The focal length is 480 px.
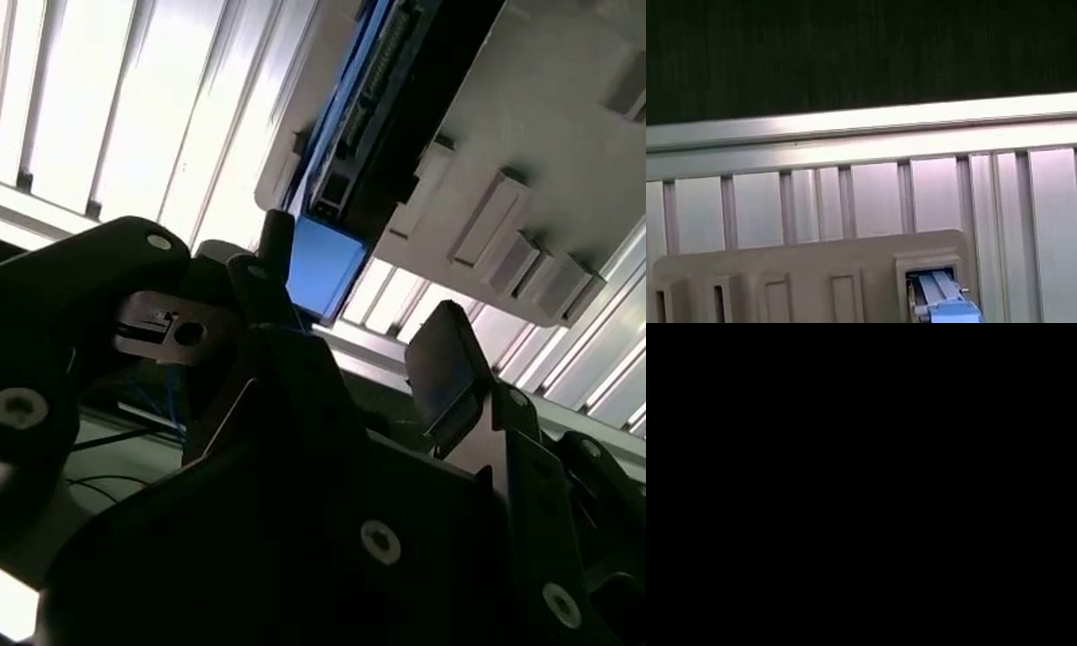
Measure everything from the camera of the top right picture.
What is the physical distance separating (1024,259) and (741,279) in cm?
18.5

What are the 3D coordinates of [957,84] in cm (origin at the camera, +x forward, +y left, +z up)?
(115.4, -23.6, 18.8)

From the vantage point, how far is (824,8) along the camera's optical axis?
1200 millimetres

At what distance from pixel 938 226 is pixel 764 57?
0.98 meters

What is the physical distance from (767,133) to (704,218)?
0.232ft

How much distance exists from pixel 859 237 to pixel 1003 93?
0.93 m

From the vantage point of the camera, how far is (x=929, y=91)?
1.16 metres

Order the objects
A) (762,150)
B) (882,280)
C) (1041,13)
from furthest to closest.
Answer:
(1041,13), (762,150), (882,280)

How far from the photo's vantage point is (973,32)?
1.16 m

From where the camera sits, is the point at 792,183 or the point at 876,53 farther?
the point at 876,53

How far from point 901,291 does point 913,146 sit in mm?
97

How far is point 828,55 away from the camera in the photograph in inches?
46.79

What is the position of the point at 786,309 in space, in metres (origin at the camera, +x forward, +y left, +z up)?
(0.300, 0.047, -0.094)

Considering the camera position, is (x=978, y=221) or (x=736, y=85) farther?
(x=736, y=85)

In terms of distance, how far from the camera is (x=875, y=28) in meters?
1.19

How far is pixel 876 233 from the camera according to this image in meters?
0.31

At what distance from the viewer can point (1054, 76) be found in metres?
1.14

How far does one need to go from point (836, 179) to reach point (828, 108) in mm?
872

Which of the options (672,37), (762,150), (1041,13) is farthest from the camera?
(672,37)

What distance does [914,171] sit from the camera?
12.40 inches

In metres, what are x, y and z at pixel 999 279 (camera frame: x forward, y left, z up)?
(0.304, -0.092, -0.078)

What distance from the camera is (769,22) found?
1.21m
